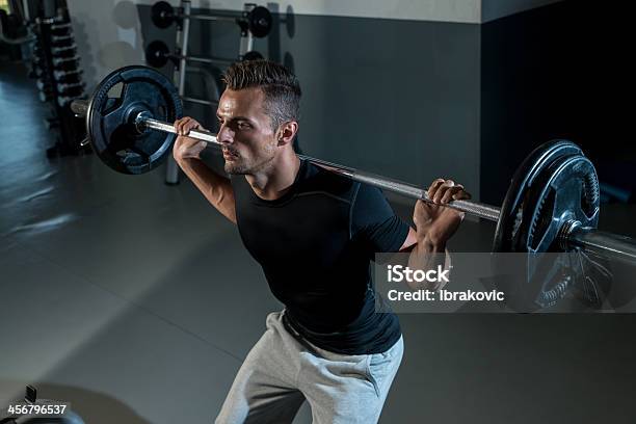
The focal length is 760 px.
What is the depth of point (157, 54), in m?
4.277
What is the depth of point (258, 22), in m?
3.887
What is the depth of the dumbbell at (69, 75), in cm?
473.4
